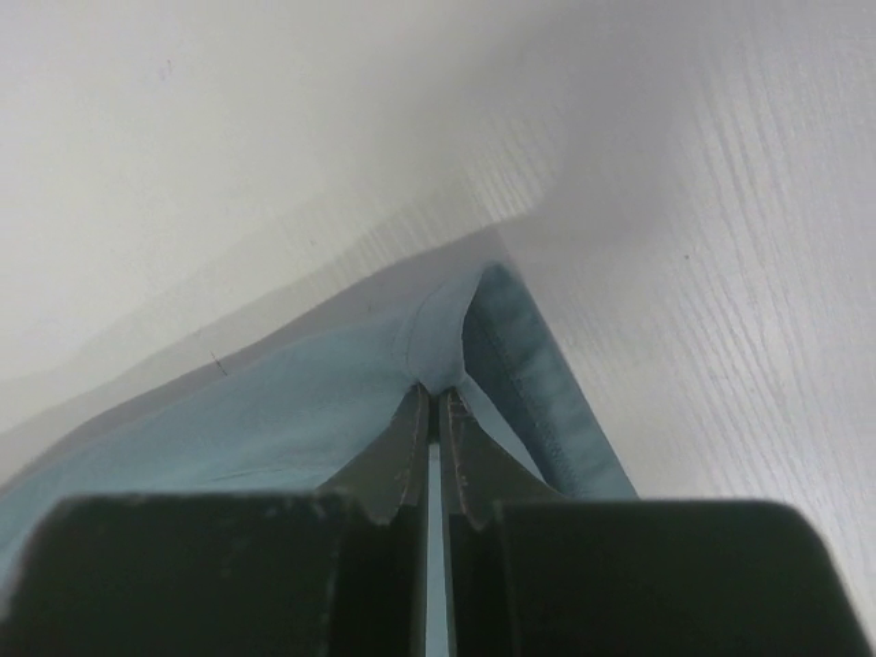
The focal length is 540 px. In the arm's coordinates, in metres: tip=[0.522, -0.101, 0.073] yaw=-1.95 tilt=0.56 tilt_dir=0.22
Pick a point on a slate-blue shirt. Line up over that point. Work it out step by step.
Slate-blue shirt: pixel (275, 412)
Going straight down, the gripper lands at: (482, 329)
Error right in the image ~ -0.095 m
Error up in the image ~ -0.055 m
Image right, in the arm's axes = (cos(yaw), sin(yaw)) = (cos(-1.95), sin(-1.95)) = (-0.370, -0.929)
Image up, in the arm's axes = (-sin(yaw), cos(yaw)) = (0.929, -0.370)
Move = error right * image right + error up * image up = -0.095 * (-0.370, -0.929) + (-0.055) * (0.929, -0.370) = (-0.016, 0.109) m
New position = tip + move = (0.522, -0.101) + (-0.016, 0.109) = (0.506, 0.008) m
Distance to move = sqrt((-0.016)**2 + 0.109**2) = 0.110 m
Already lined up (within 0.02 m)? 0.110 >= 0.02, so no
